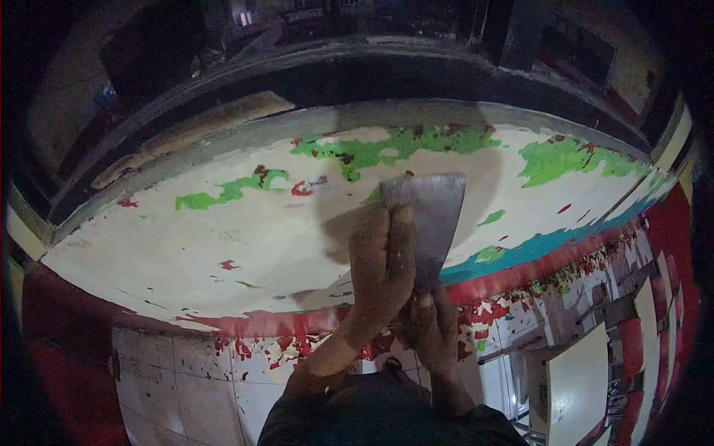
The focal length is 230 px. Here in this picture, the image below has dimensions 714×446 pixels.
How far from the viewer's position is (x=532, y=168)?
0.596 feet

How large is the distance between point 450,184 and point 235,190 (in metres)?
0.170

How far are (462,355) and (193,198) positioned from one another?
1508 millimetres

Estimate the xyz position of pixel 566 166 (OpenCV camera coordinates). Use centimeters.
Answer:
(25.1, -7.9, 18.0)

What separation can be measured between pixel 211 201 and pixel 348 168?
0.113 meters

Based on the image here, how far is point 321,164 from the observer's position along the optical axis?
0.494 feet

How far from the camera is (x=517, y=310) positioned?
1253mm

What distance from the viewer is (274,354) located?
46.61 inches

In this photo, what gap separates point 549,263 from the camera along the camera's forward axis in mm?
1324

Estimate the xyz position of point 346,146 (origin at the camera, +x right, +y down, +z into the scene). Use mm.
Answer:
(-7, -55, 141)

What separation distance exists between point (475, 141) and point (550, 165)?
0.131 metres

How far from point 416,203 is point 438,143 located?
5.4 centimetres

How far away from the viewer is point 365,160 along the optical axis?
15.5 cm

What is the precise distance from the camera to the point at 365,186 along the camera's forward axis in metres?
0.178

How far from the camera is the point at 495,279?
1336mm

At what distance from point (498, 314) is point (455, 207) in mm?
1484

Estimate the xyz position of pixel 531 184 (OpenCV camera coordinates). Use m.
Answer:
(0.203, -0.057, 0.207)

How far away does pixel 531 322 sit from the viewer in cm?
119.5
